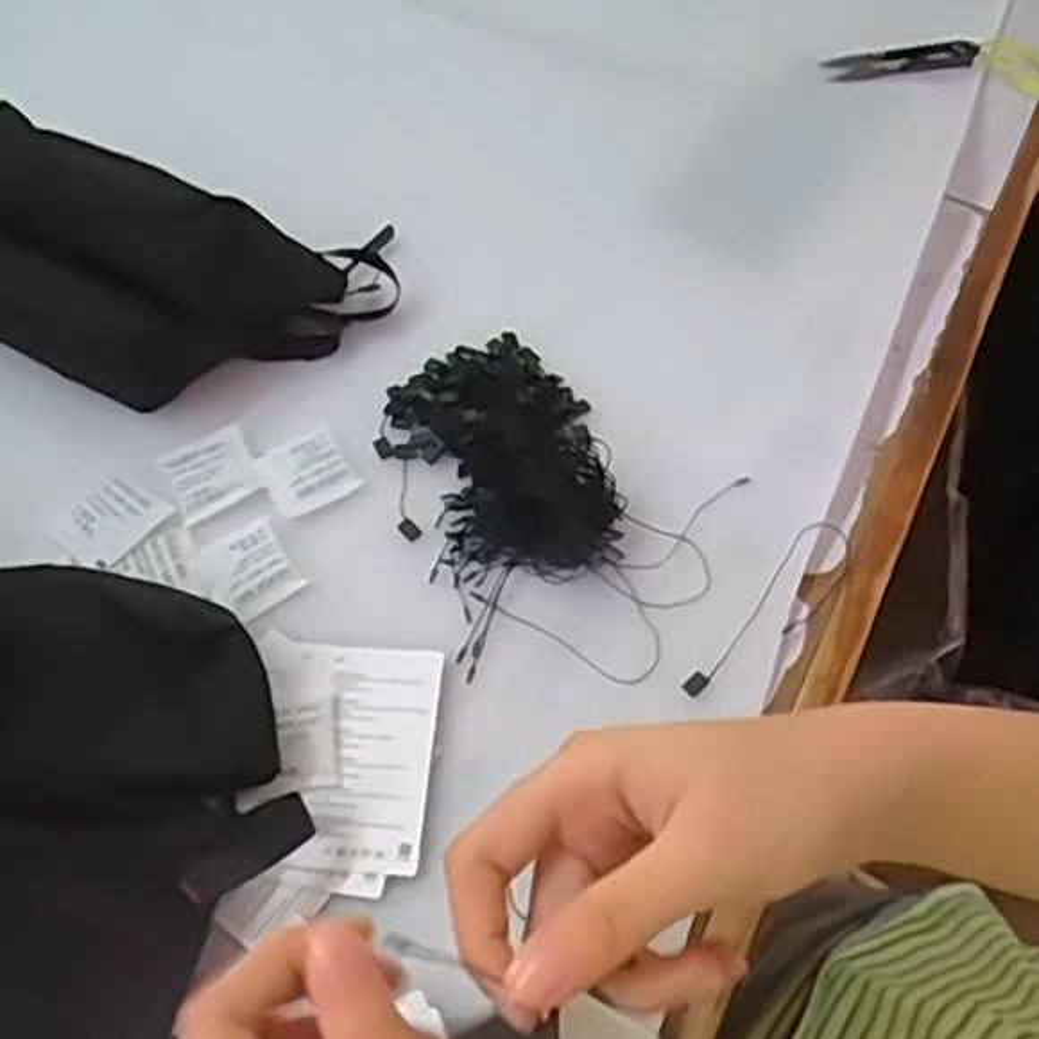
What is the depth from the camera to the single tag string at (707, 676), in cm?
45.7
